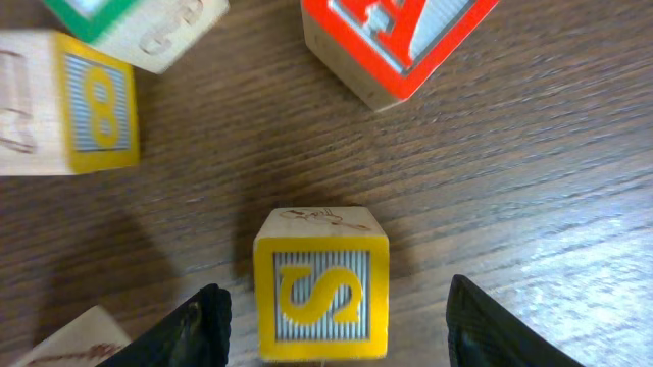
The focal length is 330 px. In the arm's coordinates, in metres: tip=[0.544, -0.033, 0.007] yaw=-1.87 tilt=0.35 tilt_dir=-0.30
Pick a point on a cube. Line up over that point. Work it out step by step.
Cube: at (320, 245)
Where the gripper would land: (323, 301)
Offset right in the image ≈ 0.000 m
Offset up in the image ≈ 0.022 m
Image right, in the arm's axes = (cos(yaw), sin(yaw)) = (cos(-1.87), sin(-1.87)) = (-0.295, -0.956)
Image up, in the arm's axes = (-sin(yaw), cos(yaw)) = (0.956, -0.295)
Move = offset right × image right + offset up × image up = 0.000 × (-0.295, -0.956) + 0.022 × (0.956, -0.295) = (0.021, -0.006) m
Goal = tip + move = (0.544, -0.033) + (0.021, -0.006) = (0.565, -0.039) m
Length of the move = √(0.021² + (-0.006)²) = 0.022 m
Already lined up (within 0.02 m)? 0.022 ≥ 0.02, so no
